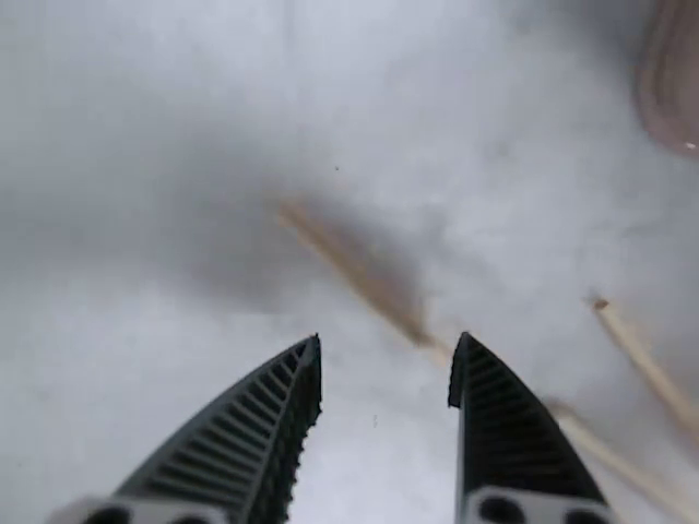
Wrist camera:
Question: distance from camera to the blurred chopstick at pixel x=359, y=273, in millimetres?
Answer: roughly 121mm

Question: what depth is the surface at x=81, y=360 at
(in millimetres)
Answer: roughly 136mm

Question: What distance separates the surface at x=483, y=218 from the camera, in millimetres?
Answer: roughly 115mm

Question: how far away is the blurred chopstick at pixel x=359, y=273 from the surface at x=692, y=110
(in millimetres)
Answer: roughly 79mm

